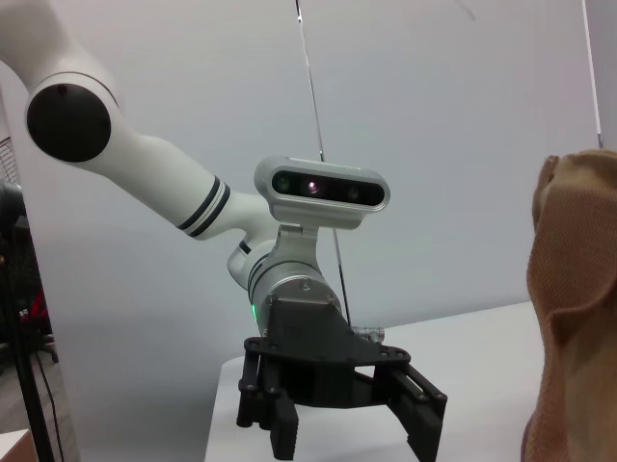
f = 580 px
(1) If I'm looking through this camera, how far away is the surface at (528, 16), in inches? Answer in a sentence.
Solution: I'd estimate 32.9 in.
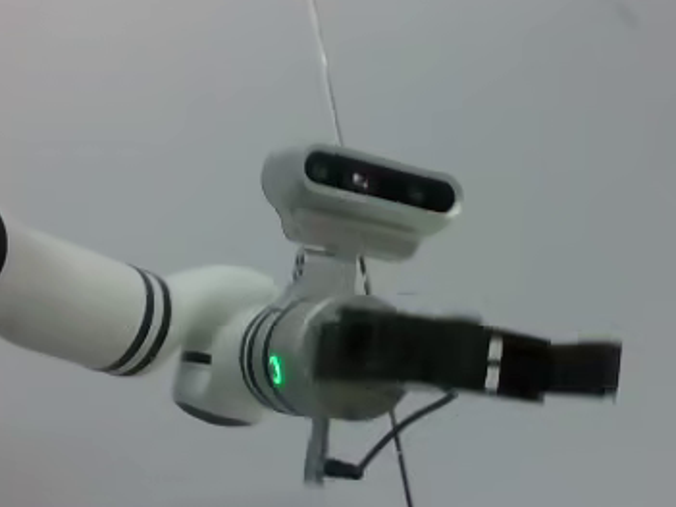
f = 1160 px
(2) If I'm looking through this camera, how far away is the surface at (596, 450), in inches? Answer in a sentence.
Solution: I'd estimate 34.8 in.
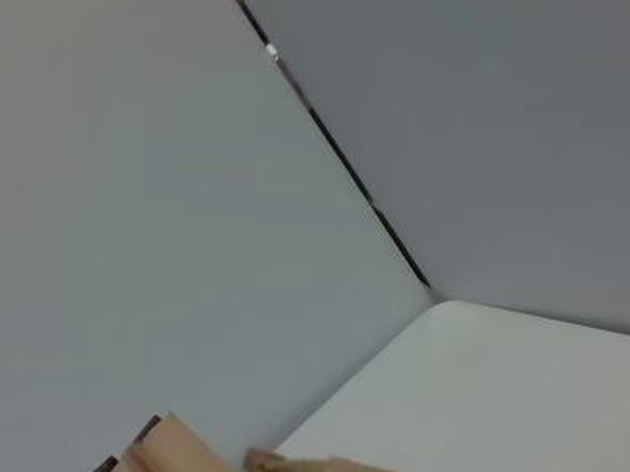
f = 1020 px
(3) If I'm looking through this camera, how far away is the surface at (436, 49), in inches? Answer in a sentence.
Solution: I'd estimate 22.5 in.
